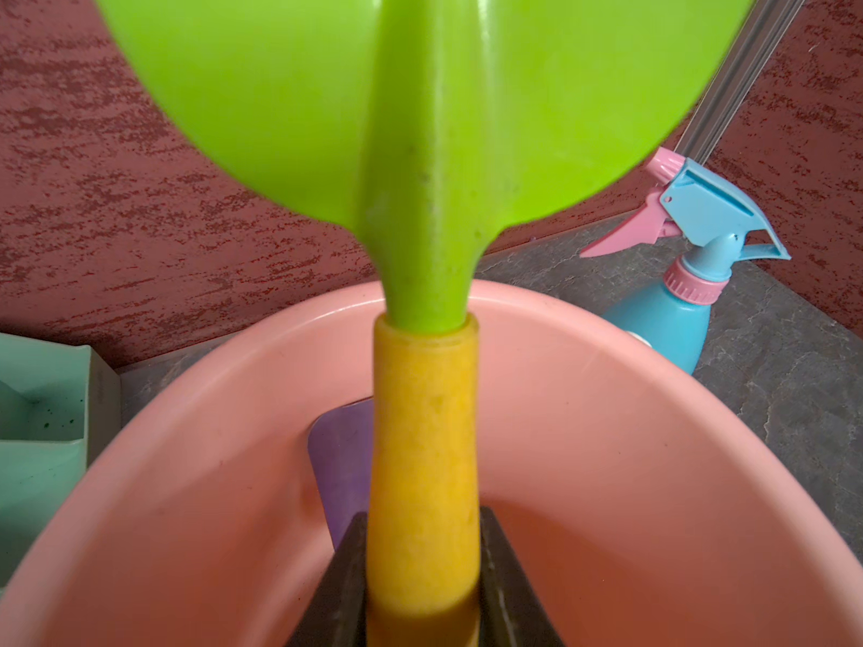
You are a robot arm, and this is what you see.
> Is the gripper lined up with the pink bucket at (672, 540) to within 40 mm? True or false?
false
> Give me the side offset to the light-blue spray bottle, measured from the fingertips.
right 152 mm
> What's the remaining forward stroke to the light-blue spray bottle?
approximately 139 mm
> How far forward until the jaws are level with the pink bucket?
approximately 21 mm
